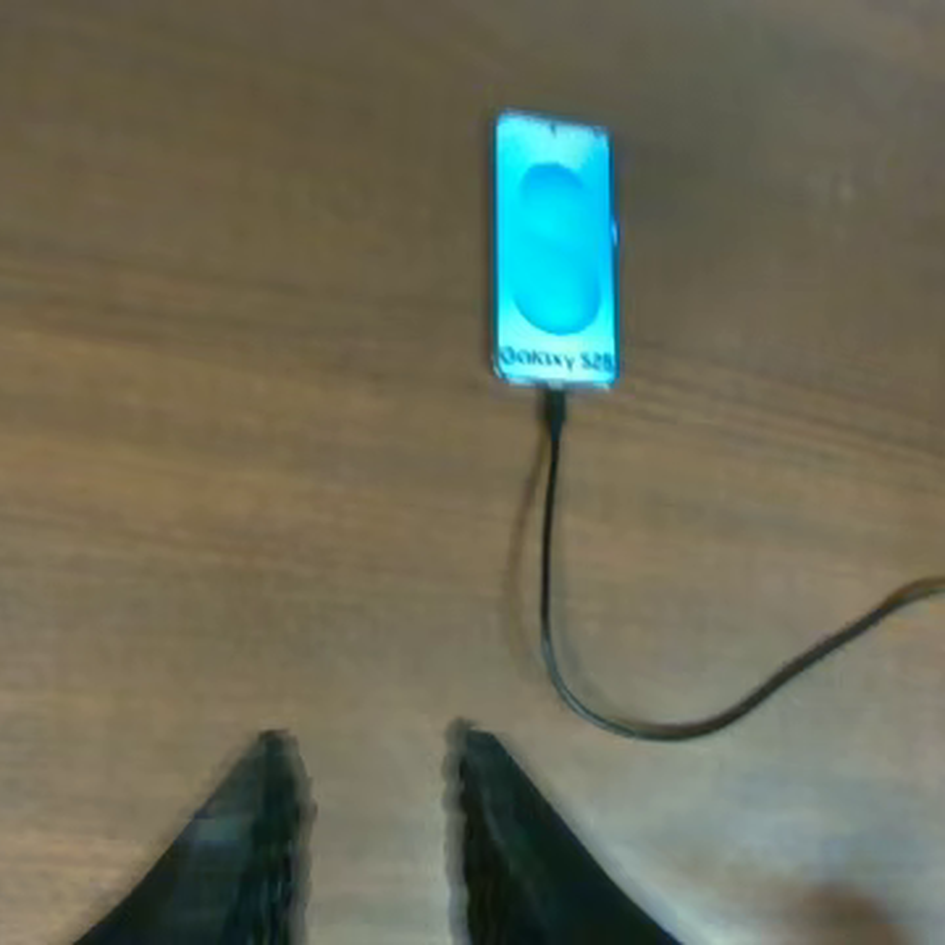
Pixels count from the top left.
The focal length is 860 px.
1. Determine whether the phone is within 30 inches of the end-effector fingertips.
yep
